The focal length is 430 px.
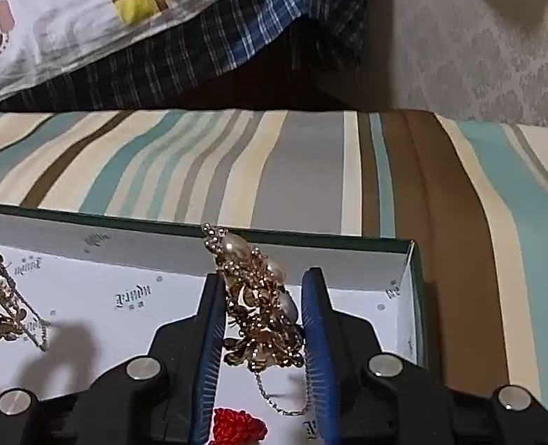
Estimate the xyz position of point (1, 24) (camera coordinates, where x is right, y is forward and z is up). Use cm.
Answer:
(-42.3, 50.8, 29.7)

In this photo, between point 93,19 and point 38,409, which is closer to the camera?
point 38,409

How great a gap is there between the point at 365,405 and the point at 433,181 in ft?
0.619

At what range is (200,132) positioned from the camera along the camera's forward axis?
31.6 centimetres

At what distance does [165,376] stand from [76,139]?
29.1 cm

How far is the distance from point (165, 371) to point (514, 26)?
73.8cm

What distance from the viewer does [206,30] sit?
64.2 centimetres

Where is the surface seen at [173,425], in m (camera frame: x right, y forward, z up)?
(-0.017, 0.068, -0.036)

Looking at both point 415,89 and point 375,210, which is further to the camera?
point 415,89

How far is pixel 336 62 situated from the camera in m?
0.911

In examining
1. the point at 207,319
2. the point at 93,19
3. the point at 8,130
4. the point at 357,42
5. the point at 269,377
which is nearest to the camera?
the point at 207,319

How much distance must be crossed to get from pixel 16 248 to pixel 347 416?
22.9 centimetres

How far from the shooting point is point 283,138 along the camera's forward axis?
11.61 inches

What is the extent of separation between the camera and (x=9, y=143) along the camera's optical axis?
328 mm

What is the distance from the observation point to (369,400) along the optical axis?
7.4 centimetres

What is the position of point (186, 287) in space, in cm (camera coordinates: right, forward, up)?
(-4.2, 20.4, -3.2)

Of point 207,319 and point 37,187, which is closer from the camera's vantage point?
point 207,319

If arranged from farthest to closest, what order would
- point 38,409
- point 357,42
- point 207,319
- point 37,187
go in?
point 357,42
point 37,187
point 207,319
point 38,409

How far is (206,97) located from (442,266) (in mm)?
635

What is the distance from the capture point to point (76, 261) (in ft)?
0.712

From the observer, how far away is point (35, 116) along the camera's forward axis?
376 mm

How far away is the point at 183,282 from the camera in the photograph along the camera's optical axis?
0.673ft

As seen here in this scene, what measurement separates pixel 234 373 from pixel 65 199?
15.5 cm
